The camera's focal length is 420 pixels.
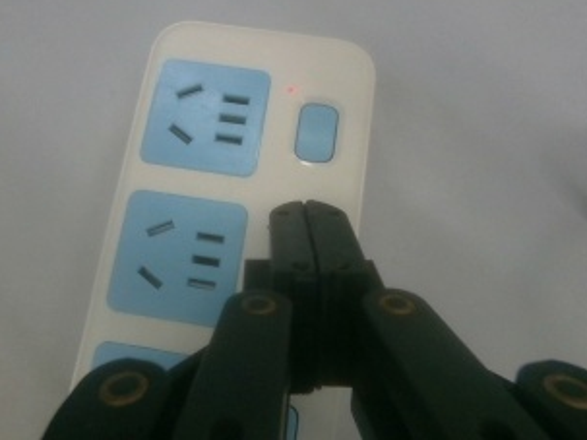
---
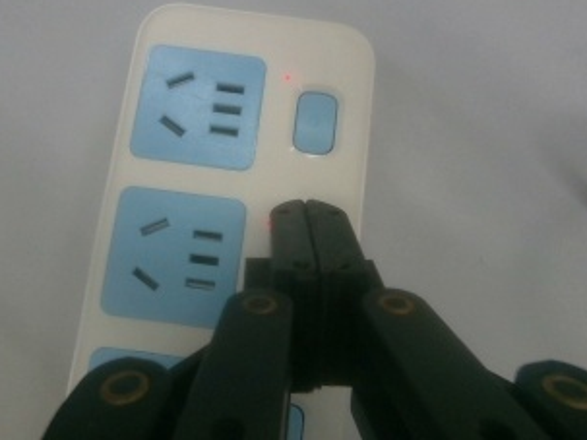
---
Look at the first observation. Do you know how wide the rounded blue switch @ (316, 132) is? Approx. 0.5 inches
